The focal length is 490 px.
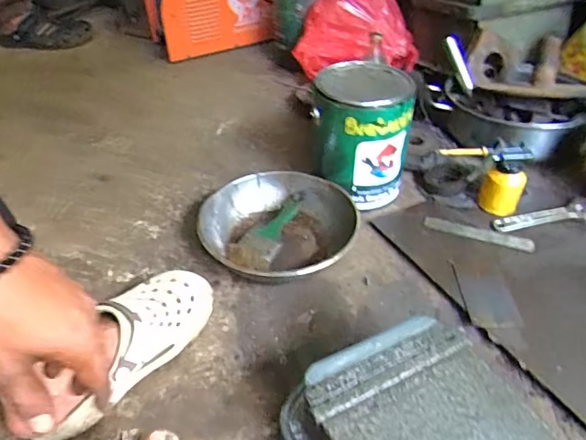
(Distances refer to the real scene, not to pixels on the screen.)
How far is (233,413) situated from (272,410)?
0.151 feet

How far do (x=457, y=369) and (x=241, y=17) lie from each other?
123.1 cm

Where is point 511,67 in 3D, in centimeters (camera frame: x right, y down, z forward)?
(50.2, -35.1, 113.7)

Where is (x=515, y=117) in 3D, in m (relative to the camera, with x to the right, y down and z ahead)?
(0.430, -0.197, 0.952)

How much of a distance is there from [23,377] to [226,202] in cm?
56.6

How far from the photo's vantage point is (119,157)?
3.480 ft

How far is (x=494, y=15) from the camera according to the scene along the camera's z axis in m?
1.05

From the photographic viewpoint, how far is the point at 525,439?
0.43m

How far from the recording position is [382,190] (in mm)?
856

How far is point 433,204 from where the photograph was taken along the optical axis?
0.89 m

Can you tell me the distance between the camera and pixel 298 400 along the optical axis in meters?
0.55

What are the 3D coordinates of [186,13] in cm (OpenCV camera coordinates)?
(-29.8, -57.5, 137.9)

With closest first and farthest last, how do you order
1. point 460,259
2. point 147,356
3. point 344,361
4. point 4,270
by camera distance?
point 4,270, point 344,361, point 147,356, point 460,259

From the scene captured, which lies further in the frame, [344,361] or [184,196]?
[184,196]

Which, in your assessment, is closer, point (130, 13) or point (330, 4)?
point (330, 4)

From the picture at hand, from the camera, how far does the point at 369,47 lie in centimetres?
117.0

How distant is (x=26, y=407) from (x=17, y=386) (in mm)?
20

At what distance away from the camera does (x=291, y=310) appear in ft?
2.32

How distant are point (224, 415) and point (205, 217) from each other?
327mm

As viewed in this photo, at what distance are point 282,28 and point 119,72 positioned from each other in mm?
502

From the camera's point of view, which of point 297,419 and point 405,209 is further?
point 405,209

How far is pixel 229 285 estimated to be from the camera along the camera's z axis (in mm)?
749

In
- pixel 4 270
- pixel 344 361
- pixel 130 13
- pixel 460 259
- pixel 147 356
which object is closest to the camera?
pixel 4 270
